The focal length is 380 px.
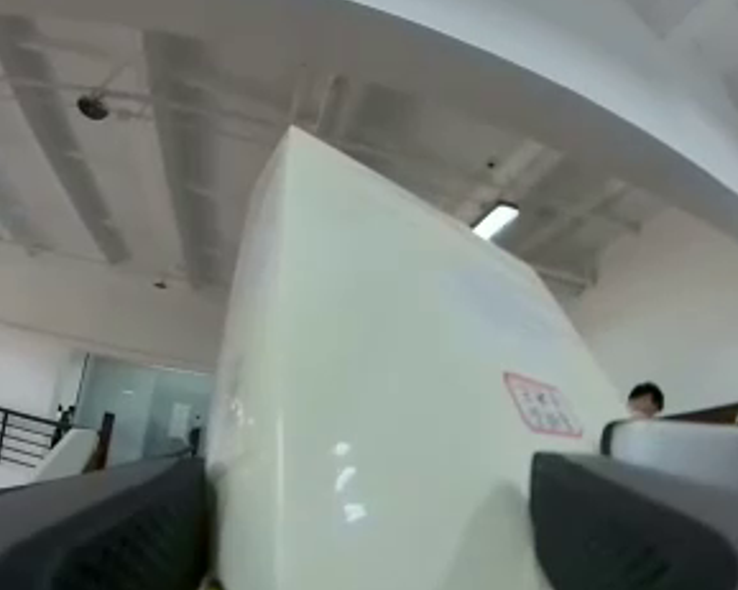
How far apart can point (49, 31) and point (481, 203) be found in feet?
12.201

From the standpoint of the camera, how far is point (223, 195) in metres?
3.832

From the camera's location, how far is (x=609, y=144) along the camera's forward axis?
105.8 cm

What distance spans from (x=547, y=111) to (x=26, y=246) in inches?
266.61

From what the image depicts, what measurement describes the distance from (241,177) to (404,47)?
10.138 feet

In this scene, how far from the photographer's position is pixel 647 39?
1.403 meters

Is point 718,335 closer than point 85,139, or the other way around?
point 718,335

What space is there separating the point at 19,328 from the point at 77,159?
11.060 ft

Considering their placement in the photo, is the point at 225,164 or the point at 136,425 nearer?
the point at 225,164

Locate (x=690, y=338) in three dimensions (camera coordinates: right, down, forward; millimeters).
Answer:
(2358, 352, 2364)

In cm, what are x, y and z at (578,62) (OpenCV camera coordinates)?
(64.3, -70.0, 97.2)

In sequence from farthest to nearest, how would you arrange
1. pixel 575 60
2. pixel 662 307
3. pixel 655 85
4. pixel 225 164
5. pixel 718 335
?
pixel 225 164
pixel 662 307
pixel 718 335
pixel 655 85
pixel 575 60

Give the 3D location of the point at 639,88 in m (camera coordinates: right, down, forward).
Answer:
(0.971, -0.723, 1.099)

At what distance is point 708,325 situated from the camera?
87.74 inches

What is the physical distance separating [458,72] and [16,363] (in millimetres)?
7225

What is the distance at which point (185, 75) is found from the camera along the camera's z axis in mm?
2390

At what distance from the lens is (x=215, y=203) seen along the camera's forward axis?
13.053 ft

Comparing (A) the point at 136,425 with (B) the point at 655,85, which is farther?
(A) the point at 136,425

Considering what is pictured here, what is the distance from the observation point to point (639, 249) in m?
2.966

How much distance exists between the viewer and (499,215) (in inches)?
104.93

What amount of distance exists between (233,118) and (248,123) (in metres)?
0.177

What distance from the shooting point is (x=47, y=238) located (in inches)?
191.40

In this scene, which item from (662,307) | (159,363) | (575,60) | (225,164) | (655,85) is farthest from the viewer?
(159,363)
